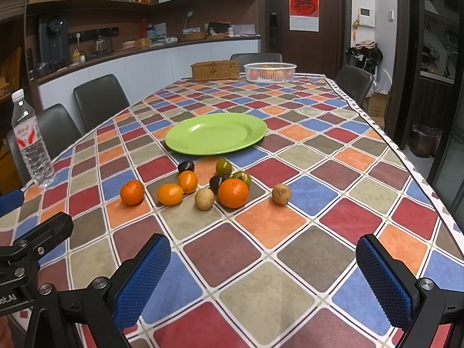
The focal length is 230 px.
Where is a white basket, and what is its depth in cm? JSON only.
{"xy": [261, 73], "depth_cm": 99.3}
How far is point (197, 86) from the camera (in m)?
1.002
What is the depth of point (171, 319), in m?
0.161
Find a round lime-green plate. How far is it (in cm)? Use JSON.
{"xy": [214, 134], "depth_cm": 49.1}
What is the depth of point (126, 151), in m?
0.443
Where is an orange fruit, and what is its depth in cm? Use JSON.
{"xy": [232, 192], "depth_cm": 28.2}
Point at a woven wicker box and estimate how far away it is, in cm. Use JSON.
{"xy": [216, 69], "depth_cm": 109.4}
